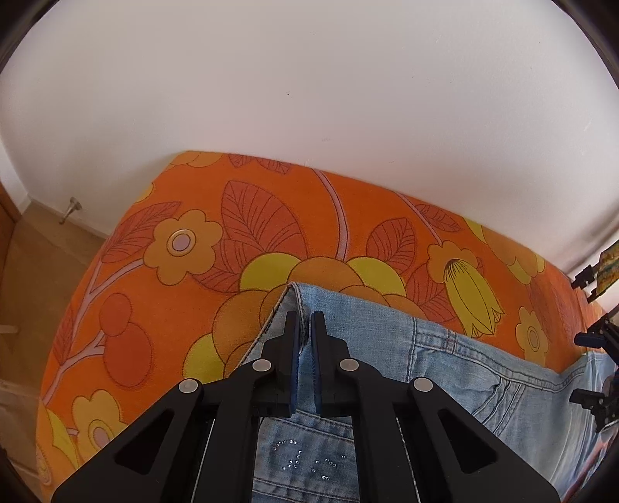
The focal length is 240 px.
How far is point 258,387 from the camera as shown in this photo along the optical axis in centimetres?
7.1

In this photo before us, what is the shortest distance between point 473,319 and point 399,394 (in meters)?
0.12

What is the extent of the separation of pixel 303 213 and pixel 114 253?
0.518ft

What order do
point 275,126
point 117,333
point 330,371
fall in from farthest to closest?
point 275,126 > point 117,333 > point 330,371

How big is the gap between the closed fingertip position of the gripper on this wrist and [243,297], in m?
0.04

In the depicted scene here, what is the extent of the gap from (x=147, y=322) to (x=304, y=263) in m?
0.11

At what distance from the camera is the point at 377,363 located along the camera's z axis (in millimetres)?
116

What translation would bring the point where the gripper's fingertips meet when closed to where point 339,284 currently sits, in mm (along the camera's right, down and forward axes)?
(22, -17, 20)

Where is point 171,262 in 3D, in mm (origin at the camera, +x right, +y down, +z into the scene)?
(-93, 4, 147)

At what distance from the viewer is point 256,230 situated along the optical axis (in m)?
0.17

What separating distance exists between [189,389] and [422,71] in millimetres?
219

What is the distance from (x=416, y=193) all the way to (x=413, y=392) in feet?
0.63

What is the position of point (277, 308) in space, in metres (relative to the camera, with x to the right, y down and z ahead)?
(-0.016, 0.029, 0.130)

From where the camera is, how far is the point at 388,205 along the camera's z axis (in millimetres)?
196

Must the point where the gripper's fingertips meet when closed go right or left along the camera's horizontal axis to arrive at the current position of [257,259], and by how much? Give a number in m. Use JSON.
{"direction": "left", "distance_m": 0.031}

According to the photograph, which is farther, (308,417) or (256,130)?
(256,130)

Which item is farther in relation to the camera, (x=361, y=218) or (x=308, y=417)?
(x=361, y=218)

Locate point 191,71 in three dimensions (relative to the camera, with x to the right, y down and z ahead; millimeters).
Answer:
(-103, -166, 146)

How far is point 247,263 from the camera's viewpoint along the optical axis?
0.15m

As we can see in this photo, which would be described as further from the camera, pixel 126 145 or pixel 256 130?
pixel 126 145

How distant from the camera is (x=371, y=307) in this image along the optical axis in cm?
13.1

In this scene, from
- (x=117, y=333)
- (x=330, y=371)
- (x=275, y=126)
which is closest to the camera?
(x=330, y=371)

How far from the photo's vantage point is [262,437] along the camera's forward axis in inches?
3.48

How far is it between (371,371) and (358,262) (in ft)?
0.31

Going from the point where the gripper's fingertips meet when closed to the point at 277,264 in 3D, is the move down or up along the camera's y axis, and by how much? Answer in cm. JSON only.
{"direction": "up", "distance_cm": 2.9}

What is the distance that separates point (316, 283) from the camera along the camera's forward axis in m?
0.15

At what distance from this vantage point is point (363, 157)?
19.3 cm
